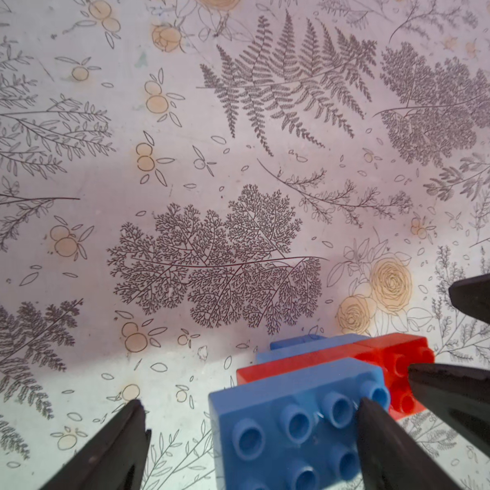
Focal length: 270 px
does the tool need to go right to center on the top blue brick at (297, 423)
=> yes
